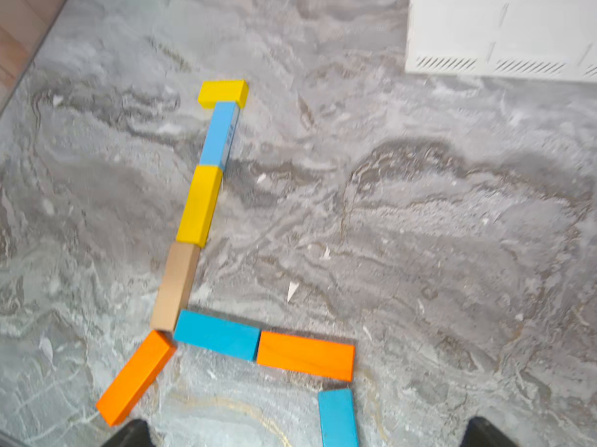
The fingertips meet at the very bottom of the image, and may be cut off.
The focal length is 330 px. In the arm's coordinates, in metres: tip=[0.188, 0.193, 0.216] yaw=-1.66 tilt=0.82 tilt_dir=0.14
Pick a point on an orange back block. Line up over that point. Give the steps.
Orange back block: pixel (306, 355)
Going straight down, the gripper lands at: (368, 393)
Error right in the image ≈ -0.055 m
Error up in the image ≈ 0.030 m
Image right, in the arm's axes = (cos(yaw), sin(yaw)) = (cos(-1.66), sin(-1.66)) = (-0.089, -0.996)
Image up, in the arm's axes = (-sin(yaw), cos(yaw)) = (0.996, -0.089)
Move = error right × image right + error up × image up = -0.055 × (-0.089, -0.996) + 0.030 × (0.996, -0.089) = (0.035, 0.052) m
New position = tip + move = (0.188, 0.193) + (0.035, 0.052) = (0.223, 0.245) m
Length of the move = √(0.035² + 0.052²) = 0.063 m
Lined up before the move (within 0.02 m)? 0.063 ≥ 0.02, so no
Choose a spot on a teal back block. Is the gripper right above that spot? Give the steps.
Teal back block: pixel (217, 334)
Going straight down, the gripper lands at: (368, 393)
Error right in the image ≈ -0.147 m
Error up in the image ≈ 0.049 m
Image right, in the arm's axes = (cos(yaw), sin(yaw)) = (cos(-1.66), sin(-1.66)) = (-0.089, -0.996)
Image up, in the arm's axes = (-sin(yaw), cos(yaw)) = (0.996, -0.089)
Move = error right × image right + error up × image up = -0.147 × (-0.089, -0.996) + 0.049 × (0.996, -0.089) = (0.062, 0.142) m
New position = tip + move = (0.188, 0.193) + (0.062, 0.142) = (0.250, 0.335) m
Length of the move = √(0.062² + 0.142²) = 0.155 m
Lined up (within 0.02 m)? 0.155 ≥ 0.02, so no
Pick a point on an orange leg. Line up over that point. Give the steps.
Orange leg: pixel (135, 378)
Going straight down, the gripper lands at: (368, 393)
Error right in the image ≈ -0.233 m
Error up in the image ≈ 0.009 m
Image right, in the arm's axes = (cos(yaw), sin(yaw)) = (cos(-1.66), sin(-1.66)) = (-0.089, -0.996)
Image up, in the arm's axes = (-sin(yaw), cos(yaw)) = (0.996, -0.089)
Move = error right × image right + error up × image up = -0.233 × (-0.089, -0.996) + 0.009 × (0.996, -0.089) = (0.030, 0.231) m
New position = tip + move = (0.188, 0.193) + (0.030, 0.231) = (0.218, 0.424) m
Length of the move = √(0.030² + 0.231²) = 0.233 m
Lined up before the move (within 0.02 m)? 0.233 ≥ 0.02, so no
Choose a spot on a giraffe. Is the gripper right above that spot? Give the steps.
Giraffe: pixel (176, 288)
Going straight down, the gripper lands at: (368, 393)
Error right in the image ≈ -0.198 m
Error up in the image ≈ 0.095 m
Image right, in the arm's axes = (cos(yaw), sin(yaw)) = (cos(-1.66), sin(-1.66)) = (-0.089, -0.996)
Image up, in the arm's axes = (-sin(yaw), cos(yaw)) = (0.996, -0.089)
Move = error right × image right + error up × image up = -0.198 × (-0.089, -0.996) + 0.095 × (0.996, -0.089) = (0.112, 0.189) m
New position = tip + move = (0.188, 0.193) + (0.112, 0.189) = (0.300, 0.382) m
Length of the move = √(0.112² + 0.189²) = 0.220 m
Lined up (within 0.02 m)? 0.220 ≥ 0.02, so no
